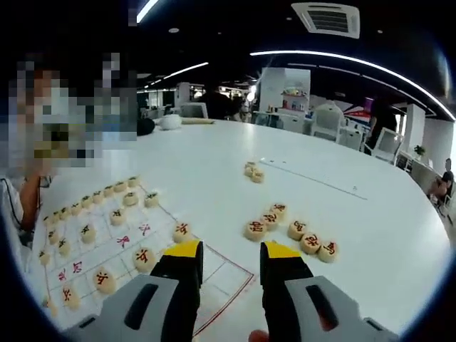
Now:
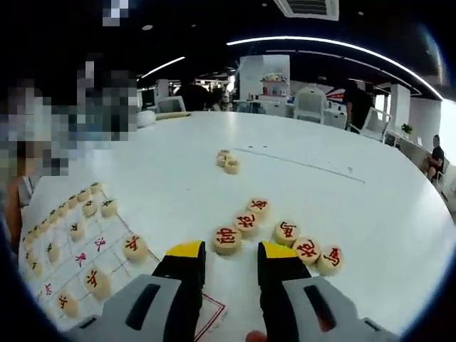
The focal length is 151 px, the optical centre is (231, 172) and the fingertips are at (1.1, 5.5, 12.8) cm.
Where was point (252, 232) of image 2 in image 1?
[274, 227]
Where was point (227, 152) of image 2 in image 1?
[253, 164]
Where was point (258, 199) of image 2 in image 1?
[279, 203]
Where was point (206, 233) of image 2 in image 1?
[240, 224]
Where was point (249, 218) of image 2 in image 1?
[272, 216]
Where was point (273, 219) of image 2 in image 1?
[289, 219]
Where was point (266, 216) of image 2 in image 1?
[284, 216]
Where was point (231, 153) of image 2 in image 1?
[256, 165]
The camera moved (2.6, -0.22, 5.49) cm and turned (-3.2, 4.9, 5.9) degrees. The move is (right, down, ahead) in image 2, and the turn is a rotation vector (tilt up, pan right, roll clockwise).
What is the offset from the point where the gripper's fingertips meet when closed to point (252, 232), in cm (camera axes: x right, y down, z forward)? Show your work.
In image 1: (274, 227)
Lens distortion: small
Corrected for the turn = (274, 227) rotated by (3.2, -4.9, -5.9) degrees = (264, 213)
Shift in y = 213 - 232 = -19 px
Pixels from centre = 213 - 172 = 41 px
Depth = (focal length * move down - pixels from centre * move ahead) / shift = (151 * (-0.22) - 41 * 5.49) / (-19) = (-33.22 - 225.09) / (-19) = -258.31 / (-19) = 13.6 cm
Right of the camera ≈ 2.1 cm
Down from the camera ≈ 5.9 cm
From the fingertips = (right, down, depth) - fingertips = (2.1, 5.9, 13.6) - (1.1, 5.5, 12.8) = (1.0, 0.4, 0.8) cm
If I closed now, would that point be between the fingertips? maybe
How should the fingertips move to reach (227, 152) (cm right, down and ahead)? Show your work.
In image 1: (253, 164)
Lens distortion: small
Corrected for the turn = (253, 164) rotated by (3.2, -4.9, -5.9) degrees = (239, 154)
Shift in x = 239 - 227 = 12 px
Pixels from centre = 239 - 231 = 8 px
Depth = (focal length * move right - pixels from centre * move ahead) / shift = (151 * 2.6 - 8 * 5.49) / 12 = (392.6 - 43.92) / 12 = 348.68 / 12 = 29.1 cm
Right of the camera = (x - centre x) * depth / focal length = (227 - 231) * 29.1 / 151 = -0.8 cm
Down from the camera = (y - centre y) * depth / focal length = (152 - 172) * 29.1 / 151 = -3.9 cm
From the fingertips = (right, down, depth) - fingertips = (-0.8, -3.9, 29.1) - (1.1, 5.5, 12.8) = (-1.9, -9.4, 16.3) cm
If I closed now, would that point be between the fingertips? no
